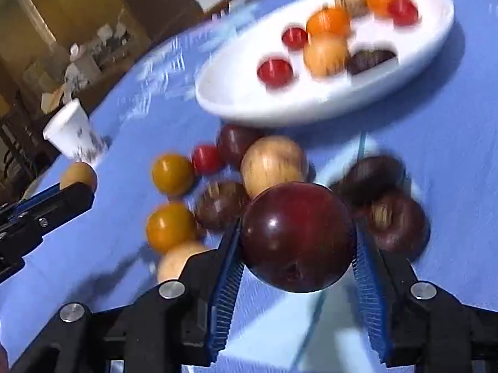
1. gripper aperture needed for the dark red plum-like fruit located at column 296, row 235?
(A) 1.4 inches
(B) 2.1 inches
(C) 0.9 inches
A
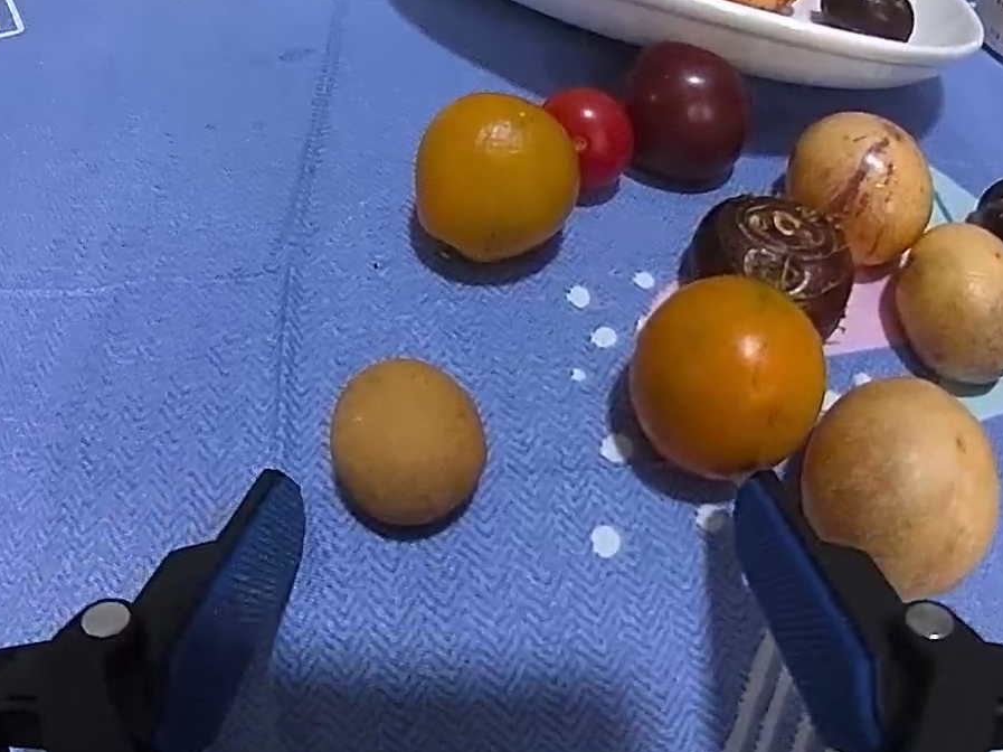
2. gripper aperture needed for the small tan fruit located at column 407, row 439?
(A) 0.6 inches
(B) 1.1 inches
B
